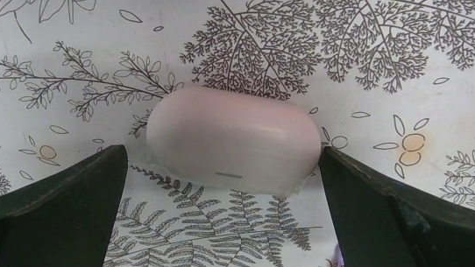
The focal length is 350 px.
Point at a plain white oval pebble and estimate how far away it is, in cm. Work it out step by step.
Location: (232, 139)
Edge pixels: (146, 125), (319, 157)
Span in the image = sqrt((319 - 146)^2 + (157 - 125)^2) = 176 px
Actual span: about 6.8 cm
Depth = focal length * actual span / span in the image = 350 * 6.8 / 176 = 13.5 cm
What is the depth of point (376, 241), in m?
0.096
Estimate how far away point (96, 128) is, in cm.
15.1
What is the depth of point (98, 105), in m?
0.146
